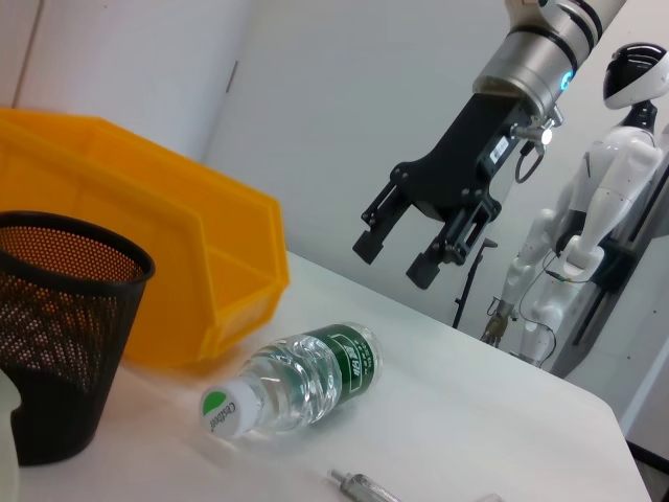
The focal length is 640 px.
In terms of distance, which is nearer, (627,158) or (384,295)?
(384,295)

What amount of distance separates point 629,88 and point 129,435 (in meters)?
1.927

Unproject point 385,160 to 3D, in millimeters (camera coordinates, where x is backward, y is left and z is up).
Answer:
(-836, -76, 123)

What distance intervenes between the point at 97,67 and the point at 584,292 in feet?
5.652

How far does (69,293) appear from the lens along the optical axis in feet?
0.948

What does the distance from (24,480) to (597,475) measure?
46.5 cm

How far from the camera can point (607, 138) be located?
6.162ft

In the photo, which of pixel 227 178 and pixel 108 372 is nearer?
pixel 108 372

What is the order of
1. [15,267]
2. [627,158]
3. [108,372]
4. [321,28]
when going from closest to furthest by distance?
[15,267], [108,372], [321,28], [627,158]

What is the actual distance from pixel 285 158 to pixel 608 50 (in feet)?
6.958

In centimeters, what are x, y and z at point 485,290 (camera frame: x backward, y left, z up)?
(-275.2, -68.1, -15.7)

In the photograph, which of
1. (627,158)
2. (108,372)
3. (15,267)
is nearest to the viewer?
(15,267)

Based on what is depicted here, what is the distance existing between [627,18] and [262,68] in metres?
2.179

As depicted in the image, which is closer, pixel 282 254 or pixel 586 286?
pixel 282 254

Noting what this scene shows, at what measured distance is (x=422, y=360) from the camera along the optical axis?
0.659m

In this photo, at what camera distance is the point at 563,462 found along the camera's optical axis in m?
0.558

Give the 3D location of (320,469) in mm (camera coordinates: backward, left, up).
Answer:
(-407, 5, -137)

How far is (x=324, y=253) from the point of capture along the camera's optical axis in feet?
2.880

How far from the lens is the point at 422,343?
70.8 centimetres

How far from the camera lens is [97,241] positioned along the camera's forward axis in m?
0.356

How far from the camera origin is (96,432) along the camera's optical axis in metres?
0.358

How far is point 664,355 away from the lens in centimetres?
191.8

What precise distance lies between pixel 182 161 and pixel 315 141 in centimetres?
34.8
